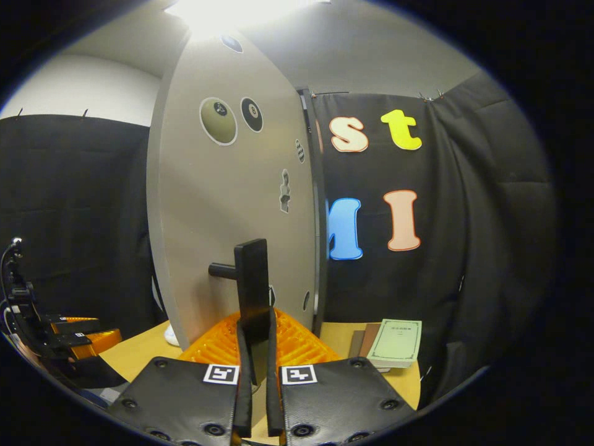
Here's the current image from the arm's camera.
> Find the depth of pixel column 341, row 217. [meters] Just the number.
0.868
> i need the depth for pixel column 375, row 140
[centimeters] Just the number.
86.1
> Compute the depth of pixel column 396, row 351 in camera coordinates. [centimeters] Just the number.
43.9
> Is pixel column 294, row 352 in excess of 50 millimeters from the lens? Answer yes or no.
Yes.
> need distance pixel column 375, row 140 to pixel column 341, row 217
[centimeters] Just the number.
48.0
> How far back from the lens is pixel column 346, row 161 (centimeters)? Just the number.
88.0
